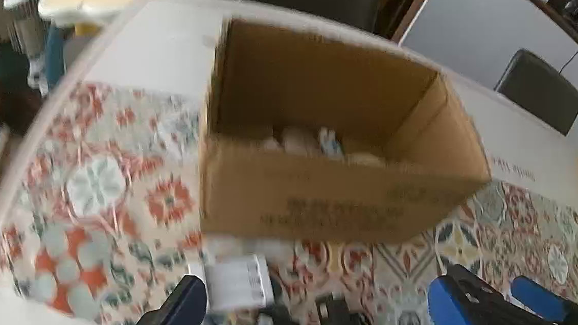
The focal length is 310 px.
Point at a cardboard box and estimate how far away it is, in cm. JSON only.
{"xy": [274, 78], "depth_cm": 30.6}
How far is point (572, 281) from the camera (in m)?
0.455
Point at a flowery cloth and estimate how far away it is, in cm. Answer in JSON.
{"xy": [100, 233], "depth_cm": 26.1}
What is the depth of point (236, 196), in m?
0.228
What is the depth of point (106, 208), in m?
0.275
